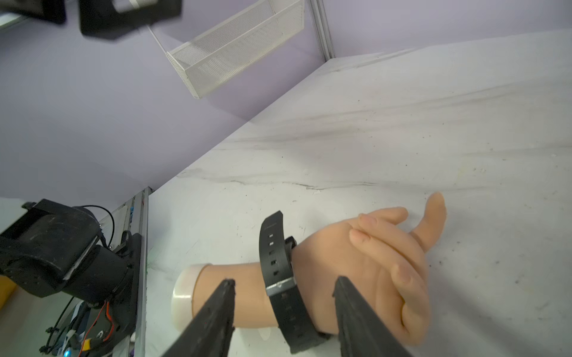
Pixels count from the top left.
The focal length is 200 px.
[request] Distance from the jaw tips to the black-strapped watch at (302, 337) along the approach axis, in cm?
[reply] 1.5 centimeters.
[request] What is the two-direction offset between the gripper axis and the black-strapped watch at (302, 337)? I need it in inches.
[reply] 0.5 inches right, then 2.8 inches down.
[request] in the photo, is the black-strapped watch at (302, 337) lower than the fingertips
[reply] Yes.
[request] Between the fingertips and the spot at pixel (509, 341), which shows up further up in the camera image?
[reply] The fingertips.
